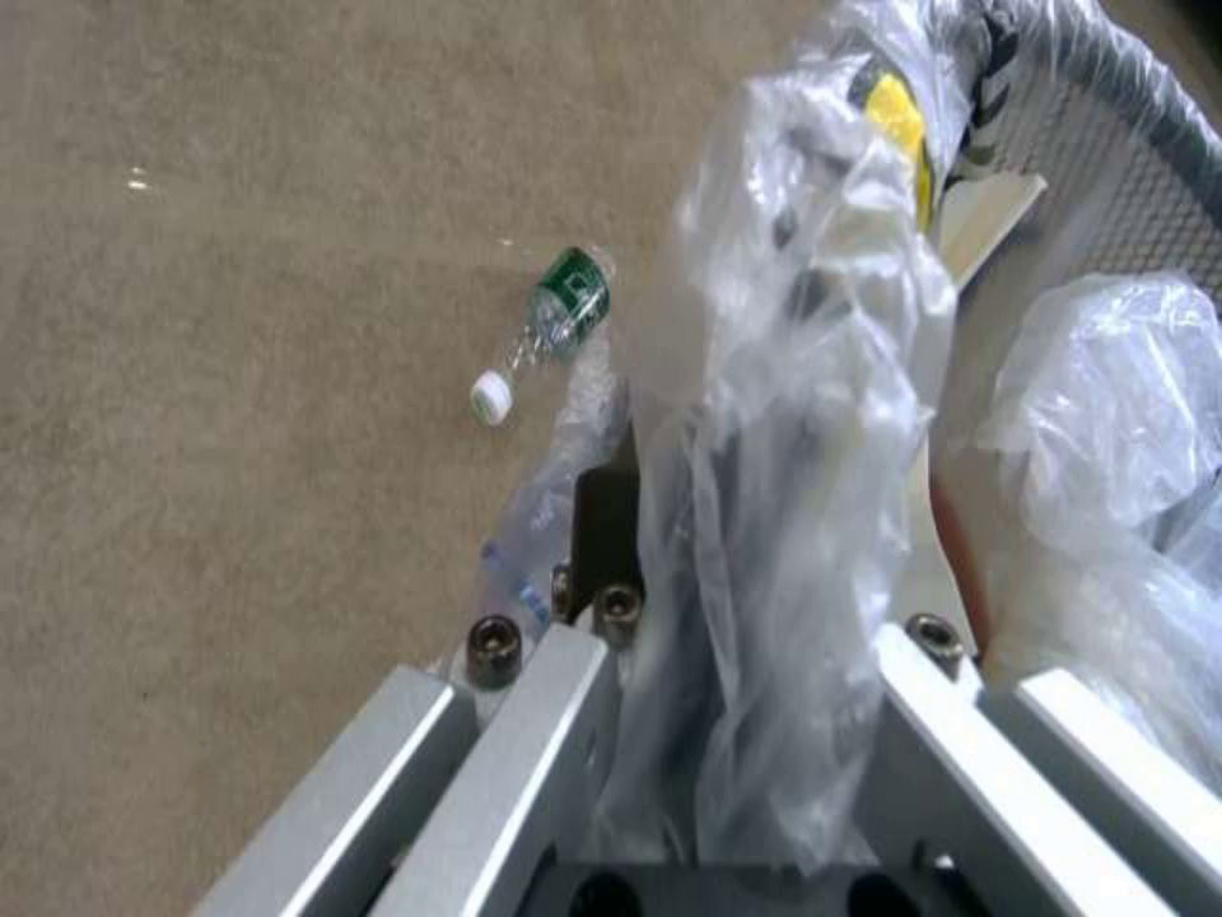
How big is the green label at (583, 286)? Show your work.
Physical size ≈ 4.4 cm
Opposite edges: (562, 303), (601, 274)
Apparent size = √((601 − 562)² + (303 − 274)²) = 49 px
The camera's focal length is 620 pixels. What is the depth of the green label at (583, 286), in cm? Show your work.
Distance from the camera = focal length × physical size ÷ apparent size = 620 × 4.4 ÷ 49 = 55.7 cm
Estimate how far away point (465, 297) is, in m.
0.547
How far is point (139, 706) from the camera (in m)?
0.379
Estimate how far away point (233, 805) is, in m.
0.378
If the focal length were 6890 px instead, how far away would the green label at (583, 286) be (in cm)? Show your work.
Distance from the camera = focal length × physical size ÷ apparent size = 6890 × 4.4 ÷ 49 = 618.7 cm
